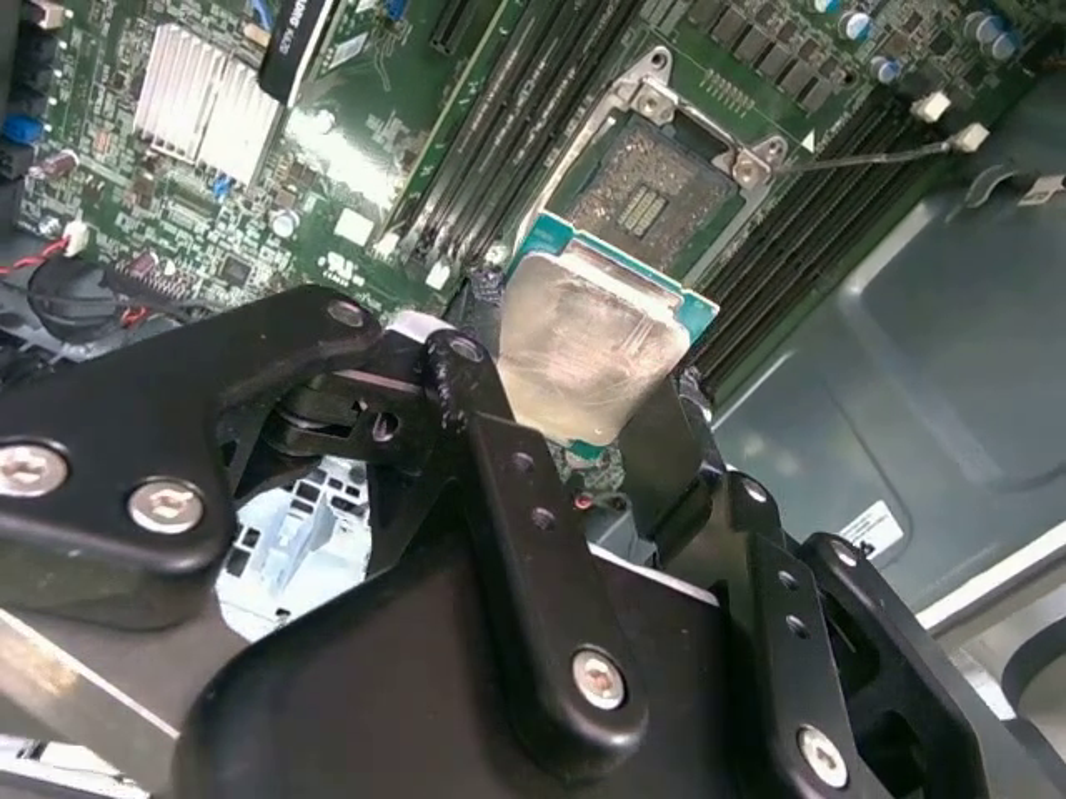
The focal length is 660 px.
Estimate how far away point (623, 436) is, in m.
0.156
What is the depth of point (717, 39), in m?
0.227
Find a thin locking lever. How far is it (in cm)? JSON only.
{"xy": [860, 157], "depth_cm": 24.7}
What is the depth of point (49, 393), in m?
0.065
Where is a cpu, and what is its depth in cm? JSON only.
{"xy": [592, 342], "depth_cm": 14.4}
